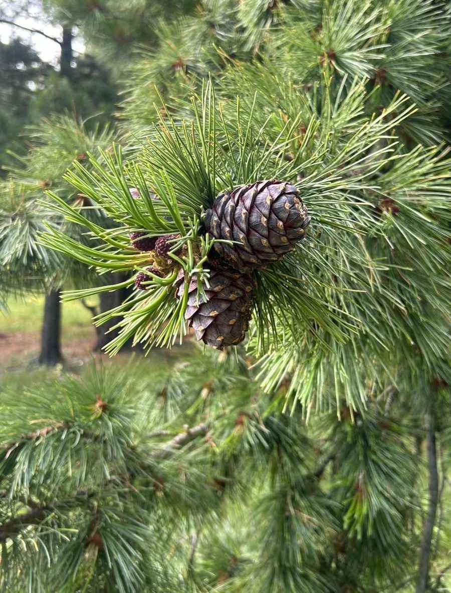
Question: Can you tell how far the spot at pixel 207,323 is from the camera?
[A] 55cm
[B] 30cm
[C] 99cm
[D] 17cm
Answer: [A]

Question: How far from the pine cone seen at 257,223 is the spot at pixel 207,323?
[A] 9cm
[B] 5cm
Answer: [A]

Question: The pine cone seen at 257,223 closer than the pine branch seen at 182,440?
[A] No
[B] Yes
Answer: [B]

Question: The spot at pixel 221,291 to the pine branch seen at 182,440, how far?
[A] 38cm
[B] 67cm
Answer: [A]

